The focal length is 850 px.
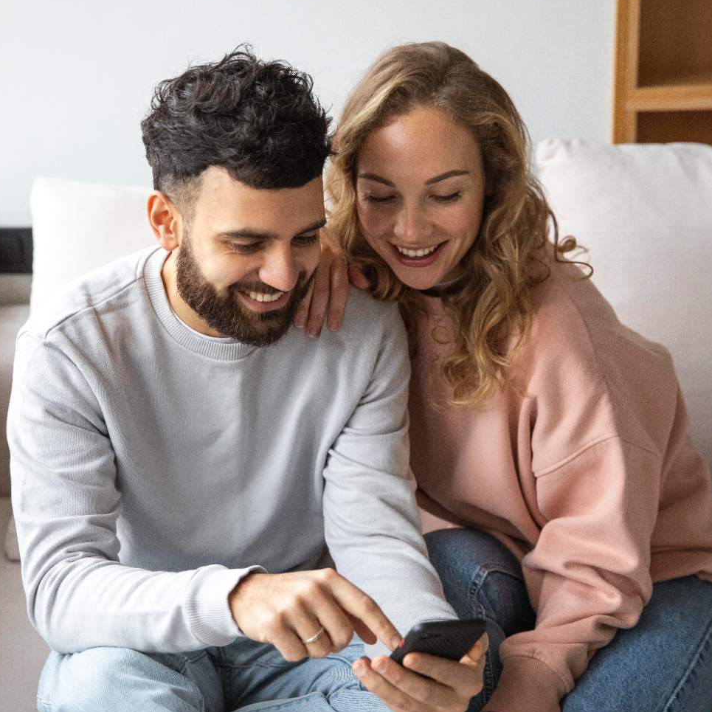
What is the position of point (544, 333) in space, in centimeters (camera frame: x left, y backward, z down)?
(-26, -118, -3)

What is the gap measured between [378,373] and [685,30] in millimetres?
1384

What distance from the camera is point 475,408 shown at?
4.06 ft

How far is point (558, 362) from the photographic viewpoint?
1.17 m

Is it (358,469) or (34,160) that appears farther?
(34,160)

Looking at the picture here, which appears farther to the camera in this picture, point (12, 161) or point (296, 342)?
point (12, 161)

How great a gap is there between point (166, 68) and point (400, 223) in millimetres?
955

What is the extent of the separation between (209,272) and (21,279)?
3.58 ft

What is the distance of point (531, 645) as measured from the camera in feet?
3.67

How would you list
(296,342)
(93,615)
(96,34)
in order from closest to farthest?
1. (93,615)
2. (296,342)
3. (96,34)

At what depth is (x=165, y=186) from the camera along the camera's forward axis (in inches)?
40.3

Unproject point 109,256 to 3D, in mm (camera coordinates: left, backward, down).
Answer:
(450, -1548, -182)

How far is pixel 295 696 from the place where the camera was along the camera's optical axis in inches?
43.5

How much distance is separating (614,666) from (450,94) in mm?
782

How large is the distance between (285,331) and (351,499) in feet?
0.83

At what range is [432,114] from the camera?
1102mm

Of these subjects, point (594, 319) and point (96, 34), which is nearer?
point (594, 319)

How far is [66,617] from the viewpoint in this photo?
96 centimetres

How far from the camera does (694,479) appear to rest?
1.31 m

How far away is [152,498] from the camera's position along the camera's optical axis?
1.12 meters

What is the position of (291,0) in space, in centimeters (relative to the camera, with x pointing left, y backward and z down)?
(14, -182, -76)

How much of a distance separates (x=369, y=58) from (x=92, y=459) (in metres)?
1.19

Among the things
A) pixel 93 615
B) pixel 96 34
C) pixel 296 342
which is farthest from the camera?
pixel 96 34
